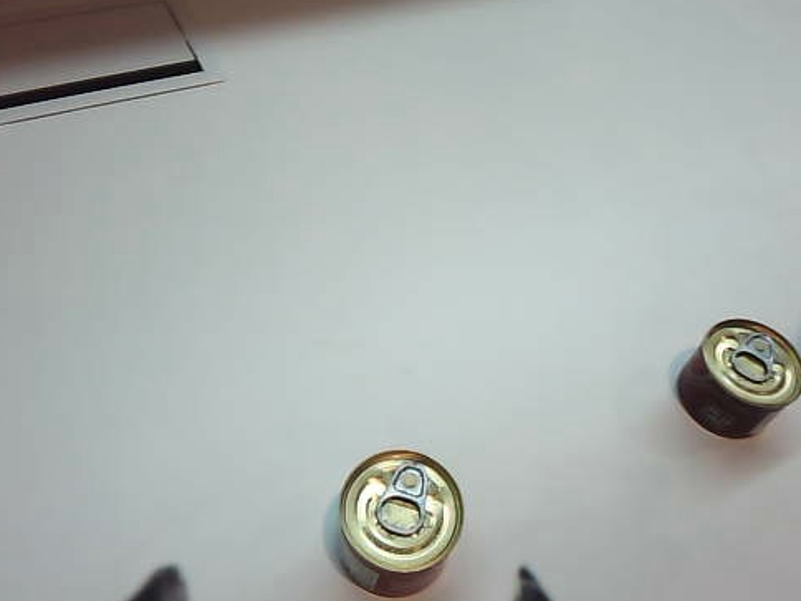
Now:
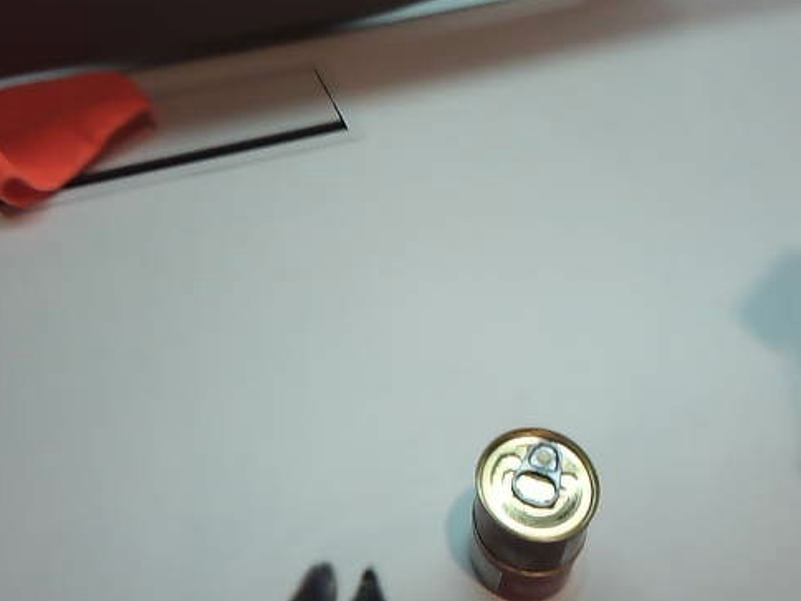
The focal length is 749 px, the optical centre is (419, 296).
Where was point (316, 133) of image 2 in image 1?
[166, 77]
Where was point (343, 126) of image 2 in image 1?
[198, 70]
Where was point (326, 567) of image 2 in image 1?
[173, 569]
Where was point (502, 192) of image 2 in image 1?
[377, 147]
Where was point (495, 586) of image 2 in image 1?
[369, 584]
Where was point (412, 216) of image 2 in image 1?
[278, 172]
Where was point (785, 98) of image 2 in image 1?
[665, 52]
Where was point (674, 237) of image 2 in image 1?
[556, 197]
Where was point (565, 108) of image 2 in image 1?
[444, 56]
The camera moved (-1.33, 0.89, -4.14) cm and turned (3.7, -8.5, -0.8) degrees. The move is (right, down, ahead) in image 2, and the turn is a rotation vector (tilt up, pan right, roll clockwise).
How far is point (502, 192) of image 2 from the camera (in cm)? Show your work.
Same point in image 1: (377, 147)
Lens distortion: small
With the camera's turn undone = (377, 147) rotated by (-3.7, 8.5, 0.8) degrees = (490, 197)
Disparity in x = 490 - 502 = -12 px
Pixels from centre = 490 - 419 = 71 px
Depth = (focal length * move right - pixels from centre * move ahead) / disparity = (749 * (-1.33) - 71 * (-4.14)) / (-12) = (-996.17 - (-293.94)) / (-12) = -702.23 / (-12) = 58.5 cm
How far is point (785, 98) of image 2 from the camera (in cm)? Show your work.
Same point in image 1: (665, 52)
Lens distortion: small
With the camera's turn undone = (665, 52) rotated by (-3.7, 8.5, 0.8) degrees = (792, 95)
Disparity in x = 792 - 785 = 7 px, too small to triangulate
Depth by eye: about 66.3 cm
